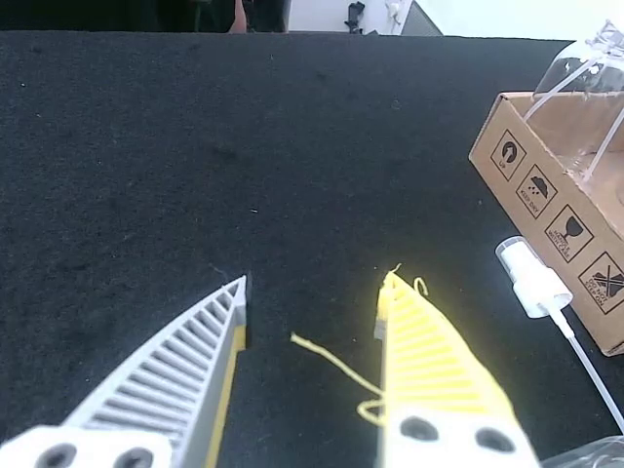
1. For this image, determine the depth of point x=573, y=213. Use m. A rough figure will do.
0.25 m
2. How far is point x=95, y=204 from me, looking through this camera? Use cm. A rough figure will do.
26 cm
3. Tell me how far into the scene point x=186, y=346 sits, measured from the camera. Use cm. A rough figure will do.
10 cm
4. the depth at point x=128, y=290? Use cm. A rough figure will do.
23 cm
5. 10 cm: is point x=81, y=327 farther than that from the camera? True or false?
true
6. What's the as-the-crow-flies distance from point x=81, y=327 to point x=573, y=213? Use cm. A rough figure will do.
26 cm
